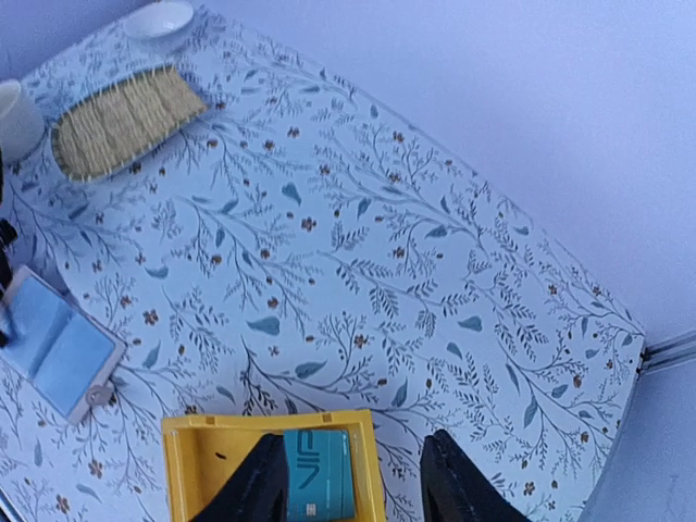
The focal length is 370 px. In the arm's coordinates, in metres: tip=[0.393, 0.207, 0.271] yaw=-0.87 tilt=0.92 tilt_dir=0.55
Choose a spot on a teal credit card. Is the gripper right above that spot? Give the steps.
Teal credit card: at (320, 497)
Spot straight below the gripper: (303, 438)
Offset right in the image ~ 0.015 m
Offset up in the image ~ -0.056 m
Image right, in the arm's axes = (cos(yaw), sin(yaw)) = (cos(-0.87), sin(-0.87)) = (0.645, -0.764)
Image up, in the arm's axes = (-sin(yaw), cos(yaw)) = (0.764, 0.645)
Move = offset right * image right + offset up * image up = 0.015 * (0.645, -0.764) + (-0.056) * (0.764, 0.645) = (-0.033, -0.048) m
Goal = tip + move = (0.393, 0.207) + (-0.033, -0.048) = (0.360, 0.159) m
Distance to move = sqrt((-0.033)**2 + (-0.048)**2) = 0.058 m
Lined up (within 0.02 m)? 0.058 >= 0.02, so no
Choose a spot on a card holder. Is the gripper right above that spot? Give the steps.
Card holder: at (61, 350)
Spot straight below the gripper: (303, 438)
Offset right in the image ~ -0.261 m
Offset up in the image ~ 0.061 m
Image right, in the arm's axes = (cos(yaw), sin(yaw)) = (cos(-0.87), sin(-0.87)) = (0.645, -0.764)
Image up, in the arm's axes = (-sin(yaw), cos(yaw)) = (0.764, 0.645)
Move = offset right * image right + offset up * image up = -0.261 * (0.645, -0.764) + 0.061 * (0.764, 0.645) = (-0.122, 0.239) m
Goal = tip + move = (0.393, 0.207) + (-0.122, 0.239) = (0.271, 0.446) m
Distance to move = sqrt((-0.122)**2 + 0.239**2) = 0.268 m
Lined up (within 0.02 m)? 0.268 >= 0.02, so no
